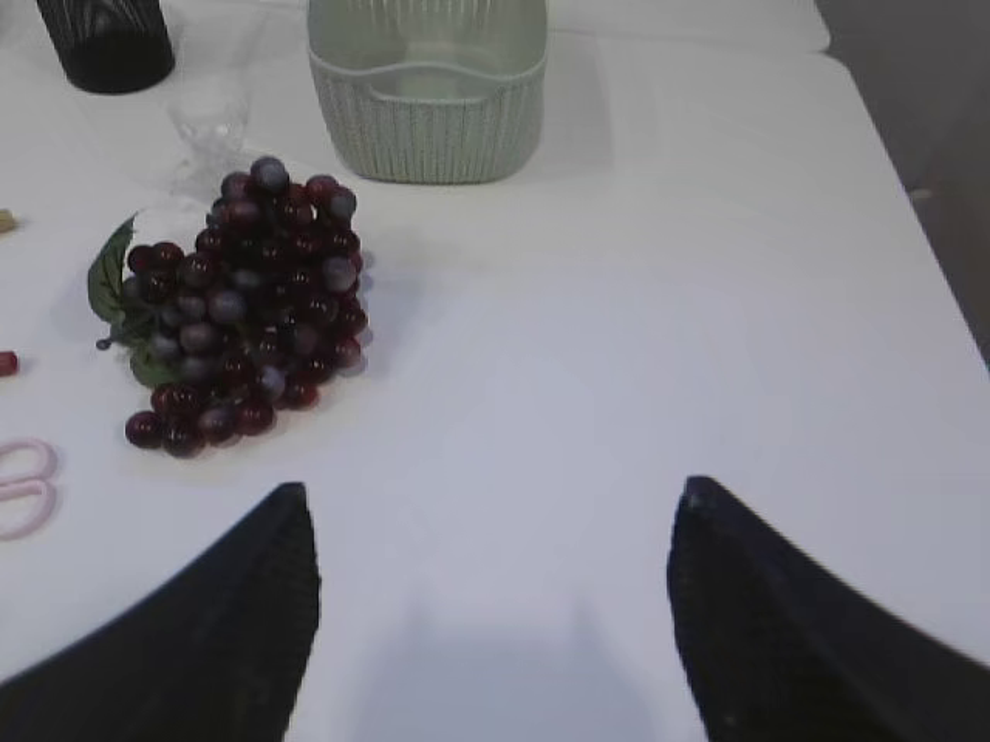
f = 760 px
side offset the red glue pen at x=8, y=364:
left by 0.247 m
the red glue pen at x=8, y=364 depth (from camera):
0.399 m
